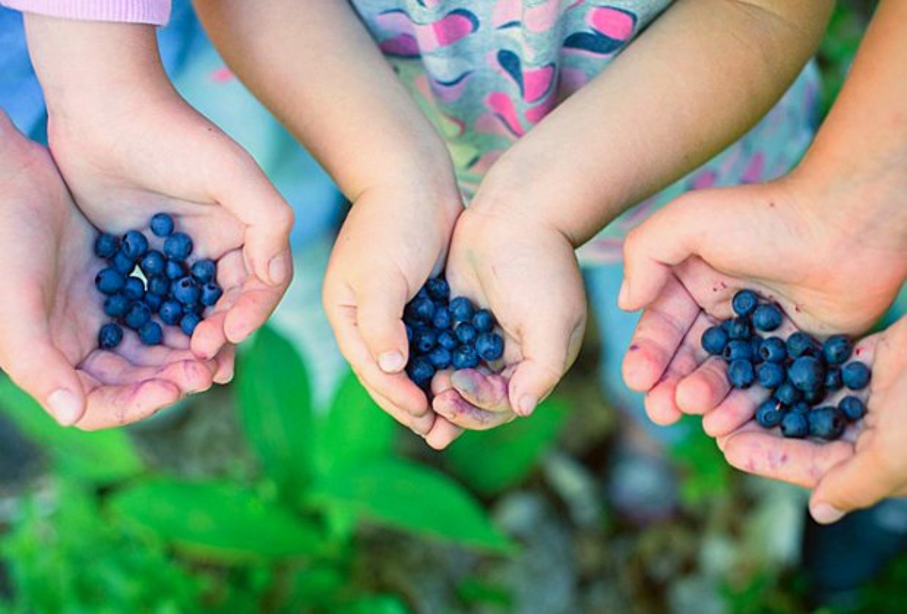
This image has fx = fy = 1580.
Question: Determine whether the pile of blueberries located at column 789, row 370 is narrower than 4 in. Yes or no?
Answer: yes

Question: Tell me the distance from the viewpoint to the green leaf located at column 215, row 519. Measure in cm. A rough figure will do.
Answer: 82 cm

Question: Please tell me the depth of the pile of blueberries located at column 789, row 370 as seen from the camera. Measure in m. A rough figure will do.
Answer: 0.62 m

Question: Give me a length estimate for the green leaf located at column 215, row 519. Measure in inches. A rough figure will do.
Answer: 4 in

